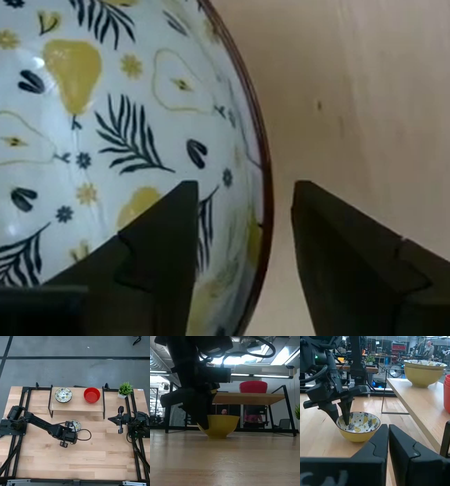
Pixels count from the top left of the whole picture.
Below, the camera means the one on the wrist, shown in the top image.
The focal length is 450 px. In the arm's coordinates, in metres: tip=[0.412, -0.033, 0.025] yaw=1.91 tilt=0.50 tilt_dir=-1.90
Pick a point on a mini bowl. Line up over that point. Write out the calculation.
Mini bowl: pixel (35, 80)
Spot straight below the gripper: (271, 187)
Error right in the picture ≈ -0.074 m
Error up in the picture ≈ 0.033 m
Picture right, in the arm's axes = (cos(yaw), sin(yaw)) = (cos(1.91), sin(1.91)) = (-0.333, 0.943)
Picture up, in the arm's axes = (-sin(yaw), cos(yaw)) = (-0.943, -0.333)
Move = error right × picture right + error up × picture up = -0.074 × (-0.333, 0.943) + 0.033 × (-0.943, -0.333) = (-0.006, -0.081) m
New position = tip + move = (0.412, -0.033) + (-0.006, -0.081) = (0.406, -0.114) m
Distance to move = √((-0.006)² + (-0.081)²) = 0.081 m
Lined up before moving (within 0.02 m)? 0.081 ≥ 0.02, so no
